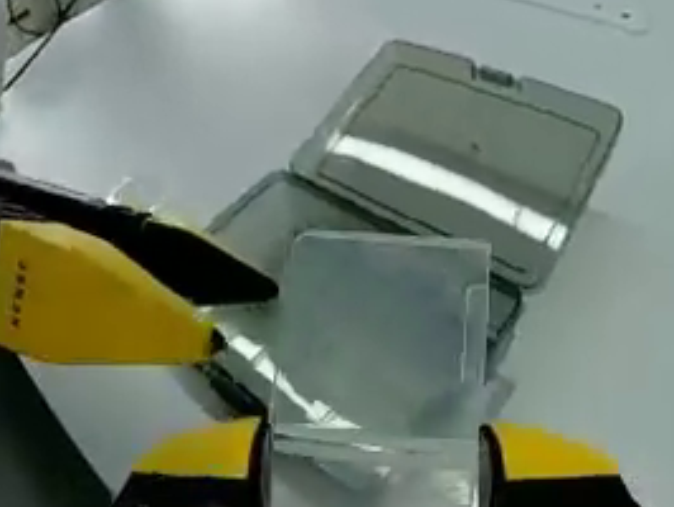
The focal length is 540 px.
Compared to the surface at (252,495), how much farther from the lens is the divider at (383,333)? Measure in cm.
5.5 cm
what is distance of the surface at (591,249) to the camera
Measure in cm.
29.6 cm
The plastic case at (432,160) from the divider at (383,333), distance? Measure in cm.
18.2 cm
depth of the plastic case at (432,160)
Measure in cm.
29.8 cm
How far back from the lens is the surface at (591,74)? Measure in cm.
41.0 cm
